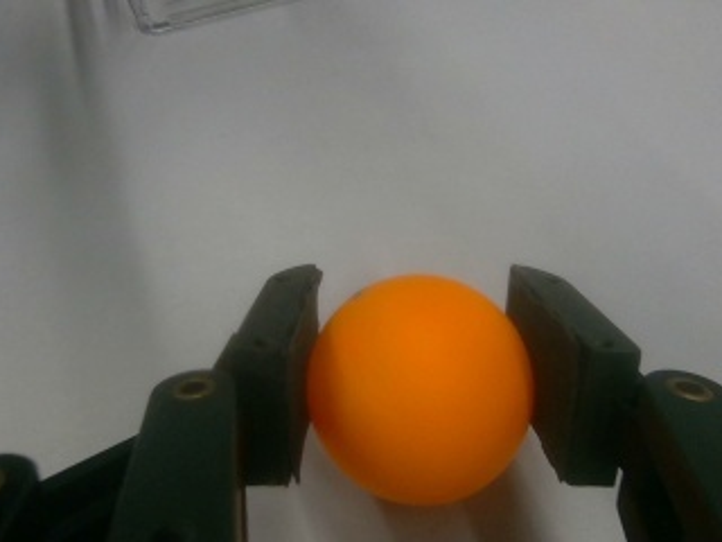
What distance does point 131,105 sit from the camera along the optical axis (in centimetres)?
17.3

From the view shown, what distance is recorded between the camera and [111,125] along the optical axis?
169 mm

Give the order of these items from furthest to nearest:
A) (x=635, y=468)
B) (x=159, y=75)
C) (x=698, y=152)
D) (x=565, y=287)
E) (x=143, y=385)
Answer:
(x=159, y=75)
(x=698, y=152)
(x=143, y=385)
(x=565, y=287)
(x=635, y=468)

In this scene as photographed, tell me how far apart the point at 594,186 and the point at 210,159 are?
12.1 centimetres

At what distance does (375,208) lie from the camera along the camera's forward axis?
14.6 centimetres

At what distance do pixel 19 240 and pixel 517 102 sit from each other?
0.164m

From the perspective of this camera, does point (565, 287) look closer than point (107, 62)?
Yes

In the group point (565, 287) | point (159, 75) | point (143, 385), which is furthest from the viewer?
point (159, 75)

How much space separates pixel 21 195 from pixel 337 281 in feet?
0.344

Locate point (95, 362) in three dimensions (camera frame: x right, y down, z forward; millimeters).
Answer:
(-67, 23, 125)

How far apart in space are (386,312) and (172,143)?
0.125 m

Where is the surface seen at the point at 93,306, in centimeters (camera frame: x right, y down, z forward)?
(-7.2, 0.9, 13.3)

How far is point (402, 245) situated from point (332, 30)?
0.103 meters

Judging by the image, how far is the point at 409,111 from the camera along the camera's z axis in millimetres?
167

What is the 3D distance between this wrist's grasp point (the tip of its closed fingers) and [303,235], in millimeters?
44

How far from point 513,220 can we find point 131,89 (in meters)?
0.141

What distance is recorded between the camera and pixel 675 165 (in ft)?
0.496

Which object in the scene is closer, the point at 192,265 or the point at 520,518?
the point at 520,518

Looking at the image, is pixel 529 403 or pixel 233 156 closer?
pixel 529 403

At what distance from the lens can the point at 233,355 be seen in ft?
0.223

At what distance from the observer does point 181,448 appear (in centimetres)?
5.4

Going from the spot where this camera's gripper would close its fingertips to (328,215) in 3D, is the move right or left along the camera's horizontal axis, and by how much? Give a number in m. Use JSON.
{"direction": "left", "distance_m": 0.020}

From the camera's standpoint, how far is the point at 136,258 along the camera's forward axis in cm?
14.0

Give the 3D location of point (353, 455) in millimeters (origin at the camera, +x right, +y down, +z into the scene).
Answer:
(-1, 25, 68)

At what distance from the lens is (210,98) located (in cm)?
17.4

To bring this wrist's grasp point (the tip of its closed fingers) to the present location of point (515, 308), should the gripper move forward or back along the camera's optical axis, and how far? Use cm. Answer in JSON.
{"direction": "back", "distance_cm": 2.4}

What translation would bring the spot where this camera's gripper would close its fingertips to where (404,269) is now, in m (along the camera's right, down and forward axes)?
(0.001, -0.007, 0.024)
